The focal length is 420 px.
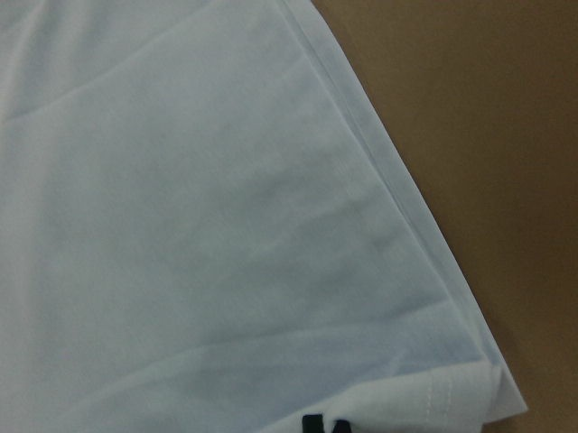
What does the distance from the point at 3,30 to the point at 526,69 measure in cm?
31.5

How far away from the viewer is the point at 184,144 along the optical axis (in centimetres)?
24.2

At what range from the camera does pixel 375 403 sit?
161mm

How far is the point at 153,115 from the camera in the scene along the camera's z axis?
0.806ft

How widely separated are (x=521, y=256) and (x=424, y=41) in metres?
0.124

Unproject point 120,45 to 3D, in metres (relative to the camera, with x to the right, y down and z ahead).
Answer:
(-0.102, -0.103, 0.252)

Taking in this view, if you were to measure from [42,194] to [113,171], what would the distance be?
0.048m

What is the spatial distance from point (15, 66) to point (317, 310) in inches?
9.51

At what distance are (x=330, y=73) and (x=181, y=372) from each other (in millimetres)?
186

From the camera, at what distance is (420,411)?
0.163m

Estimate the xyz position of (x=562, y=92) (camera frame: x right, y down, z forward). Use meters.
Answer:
(0.139, -0.063, 0.212)

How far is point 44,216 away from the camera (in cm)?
25.3

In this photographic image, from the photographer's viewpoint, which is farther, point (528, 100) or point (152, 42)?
point (152, 42)

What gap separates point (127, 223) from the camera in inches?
9.62

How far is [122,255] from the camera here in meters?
0.244

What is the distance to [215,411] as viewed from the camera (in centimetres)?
22.9

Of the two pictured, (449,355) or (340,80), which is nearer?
(449,355)

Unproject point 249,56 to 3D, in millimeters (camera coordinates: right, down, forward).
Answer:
(-23, -90, 237)

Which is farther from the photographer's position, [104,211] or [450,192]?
[104,211]

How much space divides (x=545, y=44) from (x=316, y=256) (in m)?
0.162

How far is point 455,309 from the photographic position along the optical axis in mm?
209

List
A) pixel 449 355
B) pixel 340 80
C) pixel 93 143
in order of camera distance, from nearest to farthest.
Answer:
pixel 449 355 < pixel 340 80 < pixel 93 143

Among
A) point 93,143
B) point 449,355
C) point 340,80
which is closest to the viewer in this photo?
point 449,355
